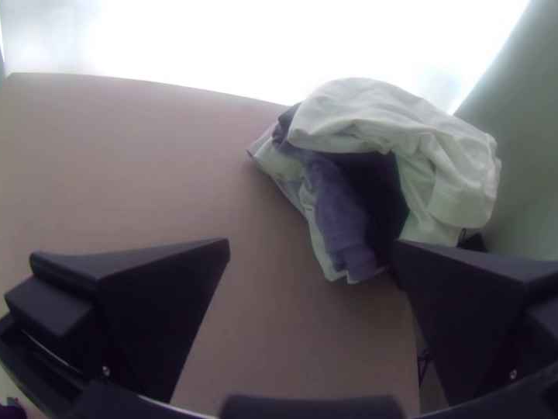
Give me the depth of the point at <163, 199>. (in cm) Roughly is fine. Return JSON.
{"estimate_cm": 39}
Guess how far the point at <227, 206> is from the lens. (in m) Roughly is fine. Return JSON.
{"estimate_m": 0.41}
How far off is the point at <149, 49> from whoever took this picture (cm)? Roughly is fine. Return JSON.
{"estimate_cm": 61}
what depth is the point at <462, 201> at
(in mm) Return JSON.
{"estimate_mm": 224}
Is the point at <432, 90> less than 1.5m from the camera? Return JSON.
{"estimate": true}
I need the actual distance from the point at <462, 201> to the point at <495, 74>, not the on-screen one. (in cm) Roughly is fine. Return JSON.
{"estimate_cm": 71}
